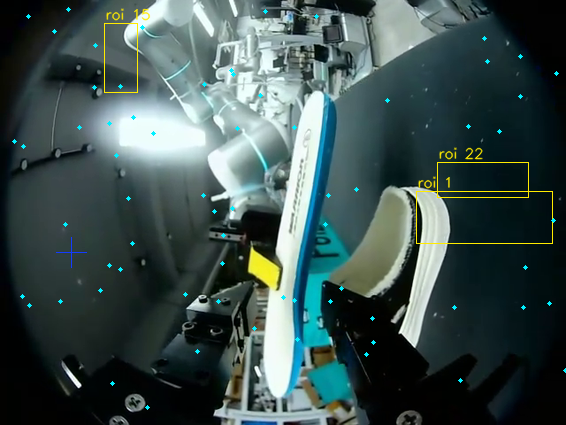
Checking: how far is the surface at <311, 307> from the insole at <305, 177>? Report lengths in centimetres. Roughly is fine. 36 centimeters
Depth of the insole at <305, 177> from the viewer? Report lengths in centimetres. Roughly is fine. 10 centimeters
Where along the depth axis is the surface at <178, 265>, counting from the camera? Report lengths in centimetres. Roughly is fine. 336 centimeters
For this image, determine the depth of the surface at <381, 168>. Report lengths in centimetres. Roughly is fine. 26 centimeters
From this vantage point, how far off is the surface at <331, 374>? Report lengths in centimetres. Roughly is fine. 114 centimeters
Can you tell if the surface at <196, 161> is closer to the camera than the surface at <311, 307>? no
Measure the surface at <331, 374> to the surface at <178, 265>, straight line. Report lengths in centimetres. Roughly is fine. 351 centimeters
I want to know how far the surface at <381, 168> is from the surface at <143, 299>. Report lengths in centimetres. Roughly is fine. 343 centimeters
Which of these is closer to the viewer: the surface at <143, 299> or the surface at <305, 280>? the surface at <305, 280>
